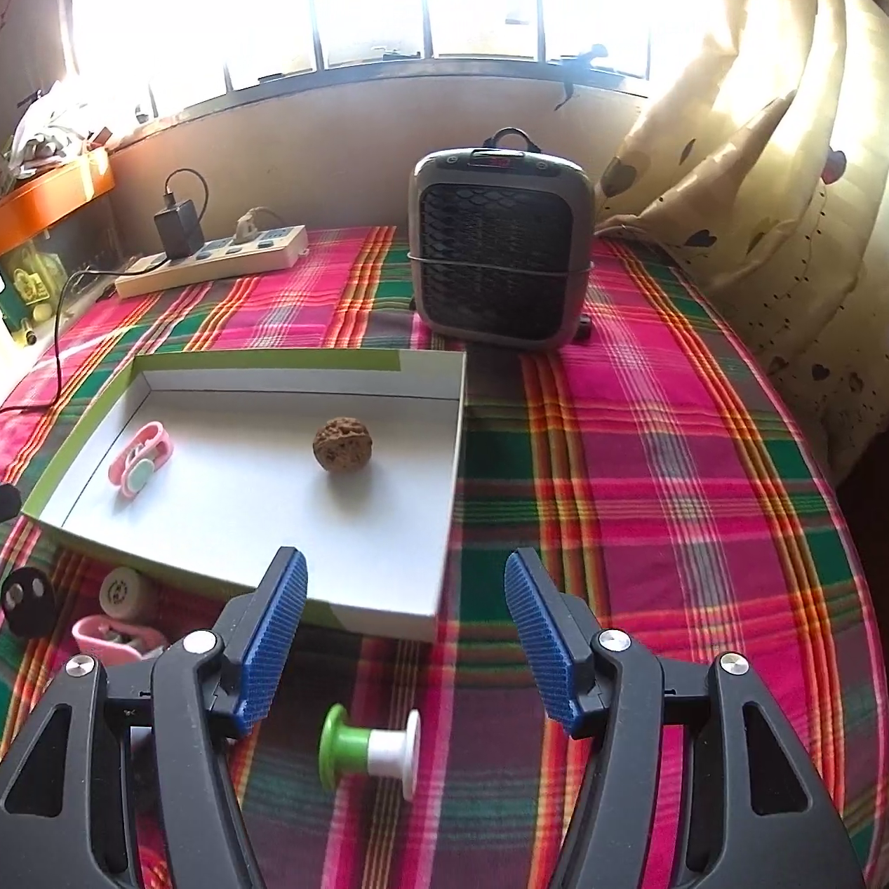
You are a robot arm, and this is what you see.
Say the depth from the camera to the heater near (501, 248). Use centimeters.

23.3

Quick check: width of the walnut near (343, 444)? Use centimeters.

3.0

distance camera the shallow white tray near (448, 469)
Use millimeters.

221

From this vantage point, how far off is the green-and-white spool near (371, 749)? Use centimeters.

11.6

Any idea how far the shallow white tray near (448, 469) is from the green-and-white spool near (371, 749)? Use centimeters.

14.1

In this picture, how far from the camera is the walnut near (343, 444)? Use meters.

0.211

